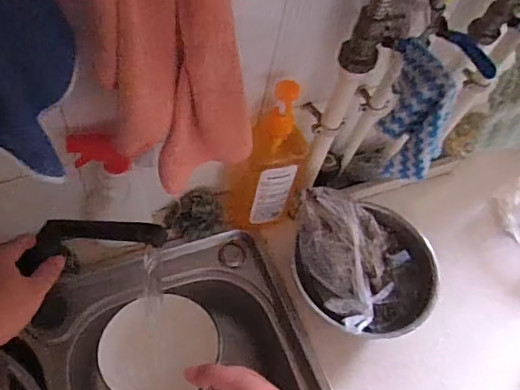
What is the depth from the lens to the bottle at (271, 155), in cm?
67.8
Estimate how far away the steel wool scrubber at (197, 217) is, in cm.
76.7
